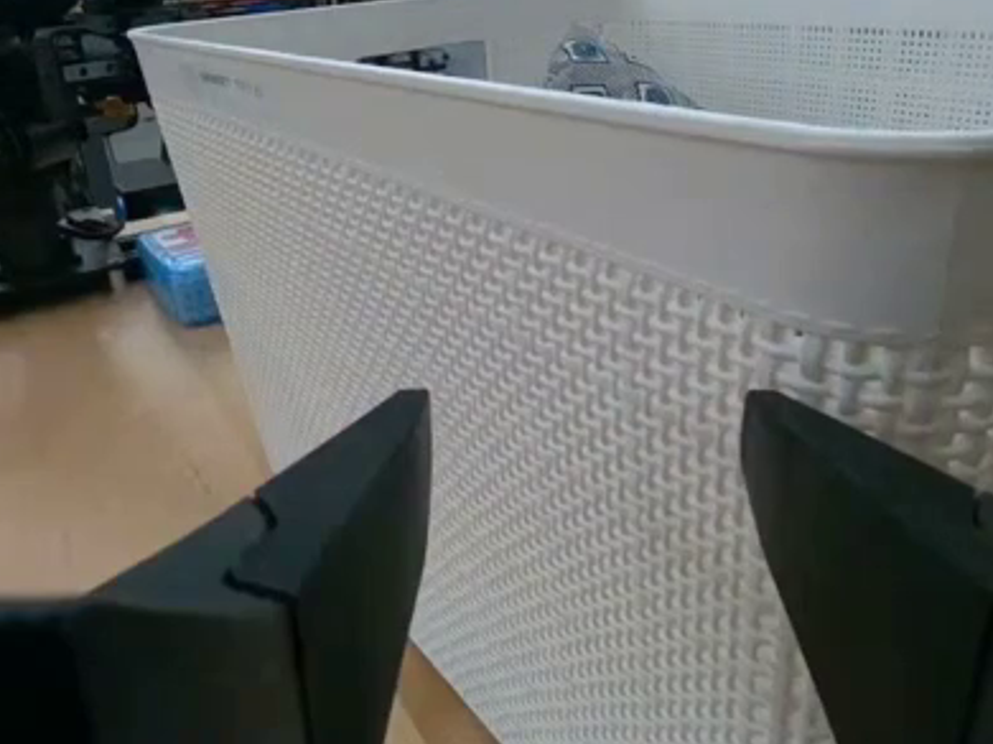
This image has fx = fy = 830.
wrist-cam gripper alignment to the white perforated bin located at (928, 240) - right: 3.6 centimetres / up: 2.8 centimetres
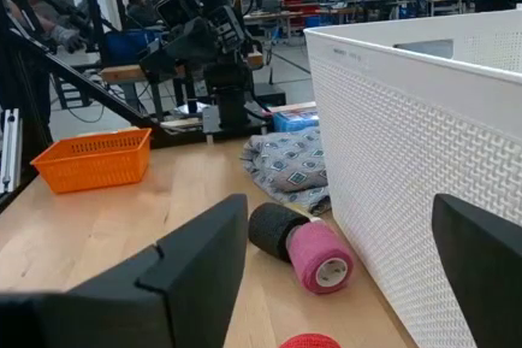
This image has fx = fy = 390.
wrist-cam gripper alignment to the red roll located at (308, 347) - left: 1.2 centimetres / down: 14.3 centimetres
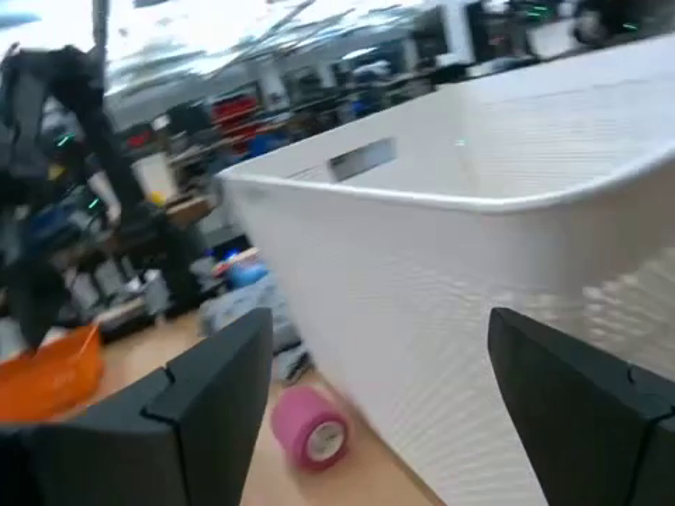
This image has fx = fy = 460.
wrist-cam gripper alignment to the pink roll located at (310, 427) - left: 3.7 centimetres / down: 17.9 centimetres
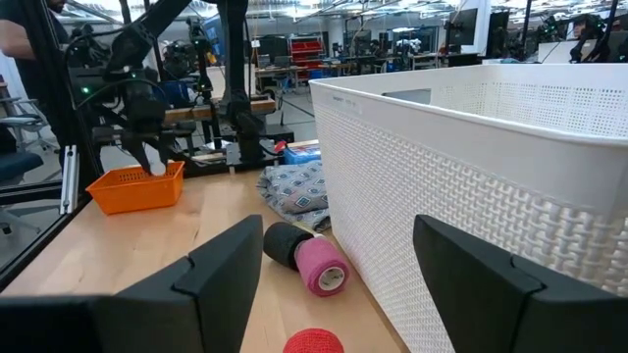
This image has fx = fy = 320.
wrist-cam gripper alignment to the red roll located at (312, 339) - left: 1.2 centimetres / down: 14.3 centimetres
